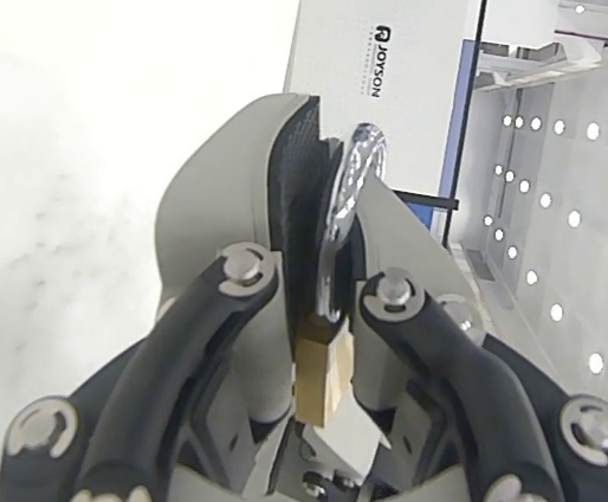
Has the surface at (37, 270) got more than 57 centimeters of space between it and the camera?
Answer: No.
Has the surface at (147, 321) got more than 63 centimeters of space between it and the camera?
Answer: No.
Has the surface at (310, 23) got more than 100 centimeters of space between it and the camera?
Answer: Yes.
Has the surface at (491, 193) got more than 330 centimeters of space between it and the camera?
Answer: Yes.
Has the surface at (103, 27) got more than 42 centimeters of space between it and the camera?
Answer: No.
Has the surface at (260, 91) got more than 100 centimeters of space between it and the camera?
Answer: No.
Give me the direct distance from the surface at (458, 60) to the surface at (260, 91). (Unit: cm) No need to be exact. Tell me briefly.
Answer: 263 centimeters
